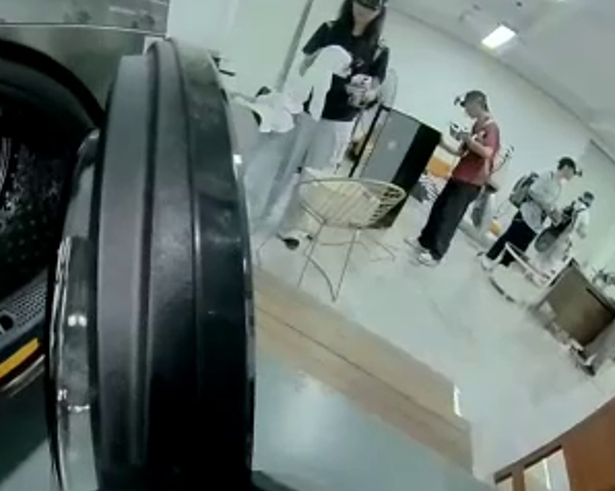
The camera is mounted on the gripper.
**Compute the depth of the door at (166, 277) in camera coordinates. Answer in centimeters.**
7.7

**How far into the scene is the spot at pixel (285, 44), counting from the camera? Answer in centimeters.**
298.6

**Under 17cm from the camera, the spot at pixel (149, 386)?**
Yes

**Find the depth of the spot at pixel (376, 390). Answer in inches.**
44.8

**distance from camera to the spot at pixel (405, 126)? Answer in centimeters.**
283.2

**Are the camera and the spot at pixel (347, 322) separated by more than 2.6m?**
No

